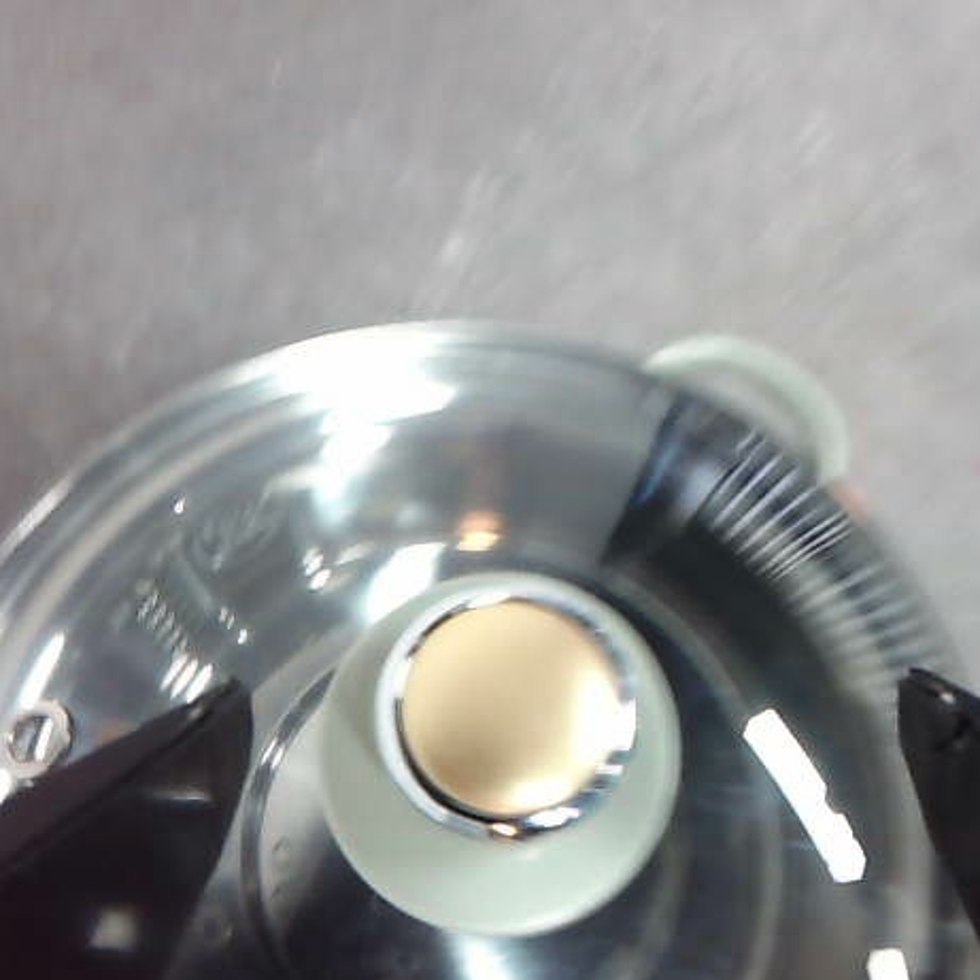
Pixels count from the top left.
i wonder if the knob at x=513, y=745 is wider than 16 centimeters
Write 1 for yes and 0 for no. 0
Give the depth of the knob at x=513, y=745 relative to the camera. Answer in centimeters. Depth: 16.8 centimeters.
